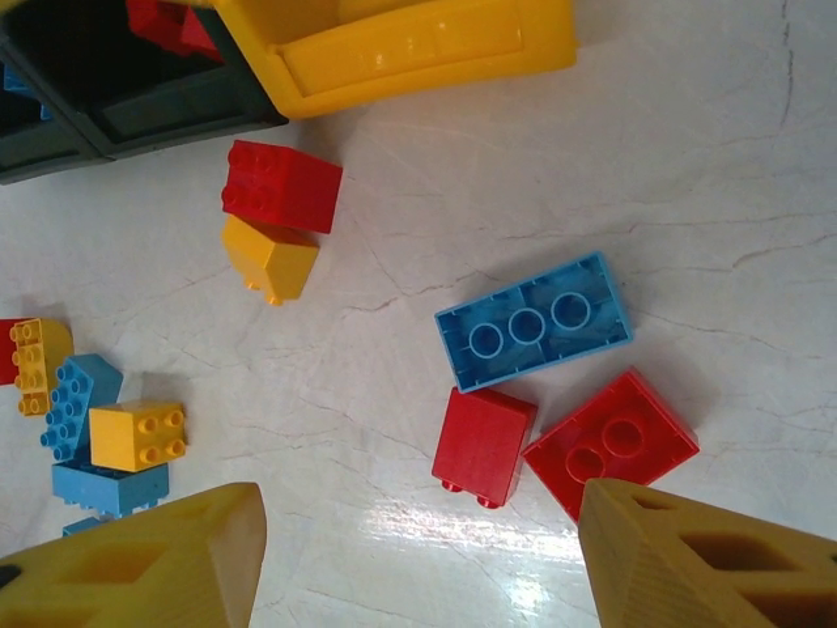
(1) Is the smooth blue brick at (x=563, y=314) within 3 centimetres of the gripper's line of approach? Yes or no?
Solution: no
(2) Do you need to move left to be aligned with the yellow brick at (x=135, y=435)? Yes or no?
Solution: yes
(3) Euclidean distance, fingertips → the red lego at (x=625, y=435)?
Solution: 10.4 centimetres away.
(4) Is the gripper going to be short of the yellow brick at (x=135, y=435) even after moving 9.4 centimetres in the direction it points? Yes or no?
Solution: yes
(5) 23 centimetres forward along the gripper axis — would that still leave it short of the smooth blue brick at (x=563, y=314)? Yes or no?
Solution: no
